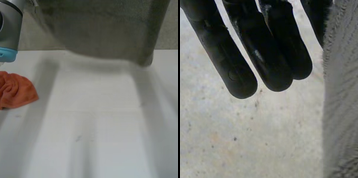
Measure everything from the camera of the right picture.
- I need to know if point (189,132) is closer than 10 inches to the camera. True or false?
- False
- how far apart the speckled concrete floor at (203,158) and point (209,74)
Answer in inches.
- The distance is about 9.2 inches.
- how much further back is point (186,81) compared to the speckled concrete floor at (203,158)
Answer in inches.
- It's 4.0 inches farther away.
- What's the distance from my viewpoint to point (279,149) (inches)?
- 22.3 inches from the camera.
